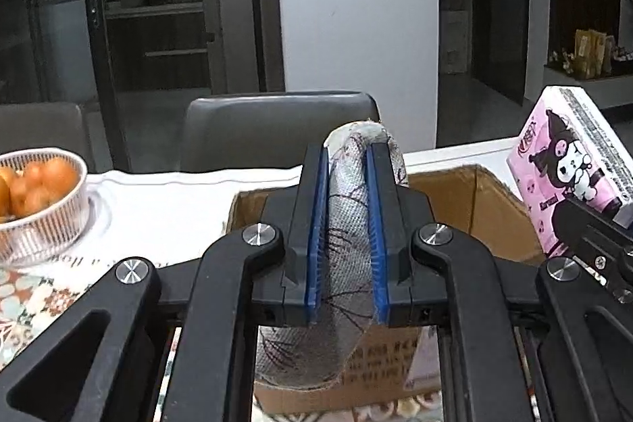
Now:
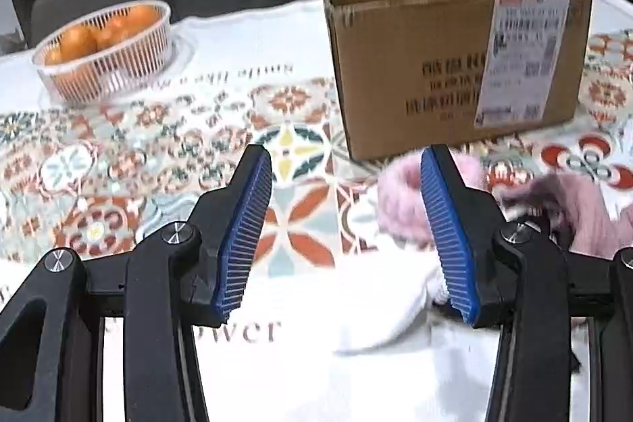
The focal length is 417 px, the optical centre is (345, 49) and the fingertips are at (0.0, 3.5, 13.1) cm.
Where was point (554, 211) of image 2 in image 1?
out of view
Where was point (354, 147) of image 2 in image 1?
[264, 405]
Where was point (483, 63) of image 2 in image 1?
[414, 346]
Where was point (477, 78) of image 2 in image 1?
[406, 357]
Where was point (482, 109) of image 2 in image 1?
[413, 377]
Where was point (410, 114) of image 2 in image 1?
[326, 387]
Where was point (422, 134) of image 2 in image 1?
[341, 400]
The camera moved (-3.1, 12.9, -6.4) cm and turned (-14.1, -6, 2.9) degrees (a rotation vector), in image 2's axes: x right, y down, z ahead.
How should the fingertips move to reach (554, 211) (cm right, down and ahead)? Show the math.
Same point in image 1: out of view, so can't triangulate
Depth by eye ≈ 22.1 cm
Right of the camera ≈ 13.0 cm
Down from the camera ≈ 10.1 cm
Offset = (right, down, depth) - fingertips = (13.0, 10.1, 22.1) - (0.0, 3.5, 13.1) = (13.0, 6.6, 9.0) cm
Between the fingers? no
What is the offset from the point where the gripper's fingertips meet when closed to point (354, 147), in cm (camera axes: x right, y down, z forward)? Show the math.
Same point in image 1: (264, 405)
Lens distortion: too large to triangulate
Depth by eye ≈ 36.0 cm
Right of the camera = (x - centre x) * depth / focal length = (354 - 345) * 36.0 / 417 = 0.8 cm
Down from the camera = (y - centre y) * depth / focal length = (147 - 49) * 36.0 / 417 = 8.5 cm
Offset = (right, down, depth) - fingertips = (0.8, 8.5, 36.0) - (0.0, 3.5, 13.1) = (0.8, 5.0, 22.9) cm
Between the fingers? no
